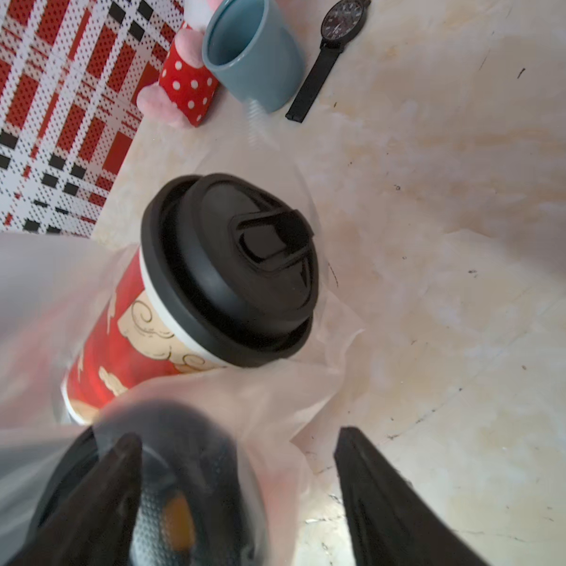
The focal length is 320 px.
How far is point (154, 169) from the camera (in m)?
0.450
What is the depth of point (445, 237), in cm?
22.1
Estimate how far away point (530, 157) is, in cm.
19.9
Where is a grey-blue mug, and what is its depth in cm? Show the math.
Location: (254, 60)
Edges: (214, 74), (291, 33)
Apparent size = √((291 - 214)² + (74 - 33)²) = 87 px
True size ≈ 7.6 cm
Depth = focal length × true size / apparent size = 320 × 7.6 / 87 = 28.0 cm
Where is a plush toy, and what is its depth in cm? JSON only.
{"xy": [175, 101], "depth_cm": 35.2}
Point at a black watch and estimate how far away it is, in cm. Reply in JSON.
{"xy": [345, 18], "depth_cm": 29.2}
